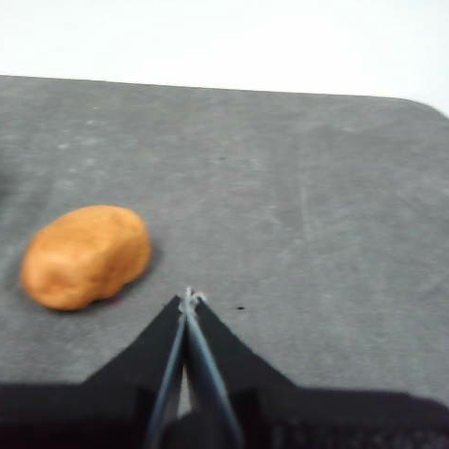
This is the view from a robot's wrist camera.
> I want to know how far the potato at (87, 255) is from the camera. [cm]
25.7 centimeters
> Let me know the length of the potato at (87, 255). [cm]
8.9 centimeters
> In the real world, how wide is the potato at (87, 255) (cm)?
6.2 centimeters
